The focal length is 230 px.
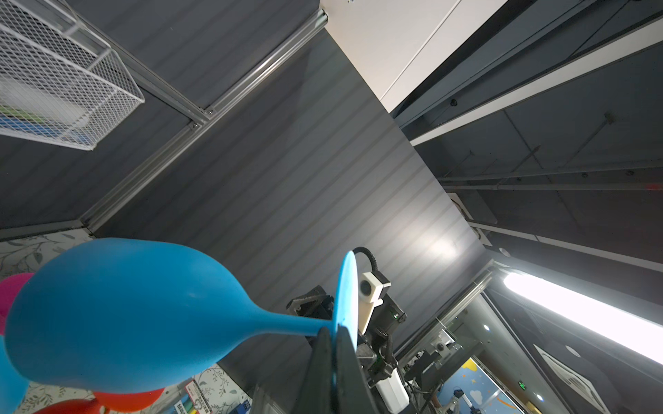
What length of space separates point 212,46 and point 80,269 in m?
0.59

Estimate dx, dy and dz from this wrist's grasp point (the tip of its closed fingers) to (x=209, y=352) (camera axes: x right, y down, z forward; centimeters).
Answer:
(-6.3, 1.9, 2.6)

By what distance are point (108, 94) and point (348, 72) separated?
0.66 m

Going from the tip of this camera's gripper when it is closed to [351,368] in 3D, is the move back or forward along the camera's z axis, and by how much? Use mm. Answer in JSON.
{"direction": "back", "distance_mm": 24}

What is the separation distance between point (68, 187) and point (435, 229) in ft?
3.48

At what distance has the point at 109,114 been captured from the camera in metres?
0.33

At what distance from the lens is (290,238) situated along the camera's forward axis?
0.79m

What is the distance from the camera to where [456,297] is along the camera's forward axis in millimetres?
865

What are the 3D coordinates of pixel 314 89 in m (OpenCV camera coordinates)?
(-0.057, -0.367, 0.771)

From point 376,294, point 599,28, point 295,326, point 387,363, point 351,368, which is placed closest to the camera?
point 351,368

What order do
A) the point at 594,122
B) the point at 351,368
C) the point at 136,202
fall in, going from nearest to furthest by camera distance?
the point at 351,368
the point at 136,202
the point at 594,122

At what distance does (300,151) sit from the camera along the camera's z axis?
2.549 feet

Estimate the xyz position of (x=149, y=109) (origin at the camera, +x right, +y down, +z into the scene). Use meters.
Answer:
(-0.439, -0.220, 0.558)

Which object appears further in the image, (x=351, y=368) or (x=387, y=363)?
(x=387, y=363)

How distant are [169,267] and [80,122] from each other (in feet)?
1.09

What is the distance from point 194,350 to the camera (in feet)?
0.38

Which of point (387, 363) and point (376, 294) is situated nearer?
point (376, 294)

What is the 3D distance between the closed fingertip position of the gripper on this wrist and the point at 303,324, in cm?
3.0

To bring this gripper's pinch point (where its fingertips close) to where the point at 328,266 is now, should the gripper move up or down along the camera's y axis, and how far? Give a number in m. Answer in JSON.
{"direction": "down", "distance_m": 0.141}

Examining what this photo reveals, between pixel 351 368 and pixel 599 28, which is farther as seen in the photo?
pixel 599 28

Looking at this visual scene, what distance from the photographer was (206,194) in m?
0.76

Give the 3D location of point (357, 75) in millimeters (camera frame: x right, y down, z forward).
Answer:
(86, -416, 781)

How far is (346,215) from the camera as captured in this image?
0.81 meters

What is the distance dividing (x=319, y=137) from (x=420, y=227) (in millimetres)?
462

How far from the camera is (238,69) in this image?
26.43 inches

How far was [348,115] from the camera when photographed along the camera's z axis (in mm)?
786

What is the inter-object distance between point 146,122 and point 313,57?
517mm
